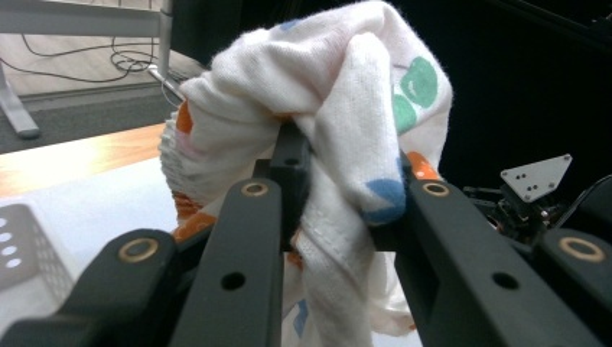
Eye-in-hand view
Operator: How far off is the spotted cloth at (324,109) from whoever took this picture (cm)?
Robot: 8.9 cm
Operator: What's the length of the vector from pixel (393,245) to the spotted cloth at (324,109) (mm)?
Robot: 42 mm
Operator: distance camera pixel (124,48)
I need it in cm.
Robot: 202.2 cm
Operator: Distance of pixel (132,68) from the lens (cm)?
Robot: 193.8 cm
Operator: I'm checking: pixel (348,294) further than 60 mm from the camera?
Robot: yes
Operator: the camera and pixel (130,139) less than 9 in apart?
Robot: no
